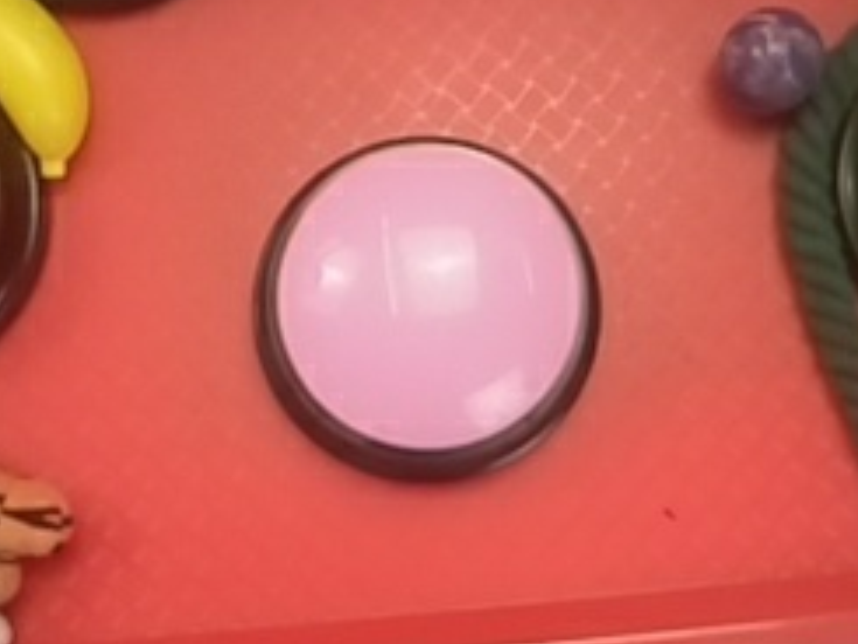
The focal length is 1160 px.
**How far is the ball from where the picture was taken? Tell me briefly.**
Around 28.9 cm.

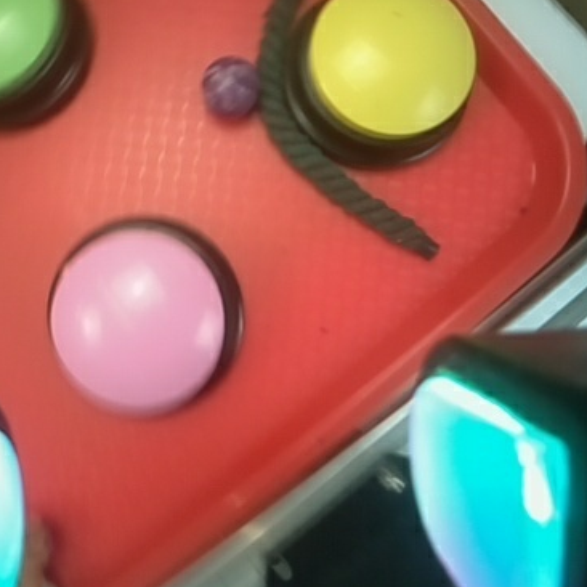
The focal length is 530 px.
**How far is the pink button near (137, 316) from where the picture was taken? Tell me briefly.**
Around 21.5 cm.

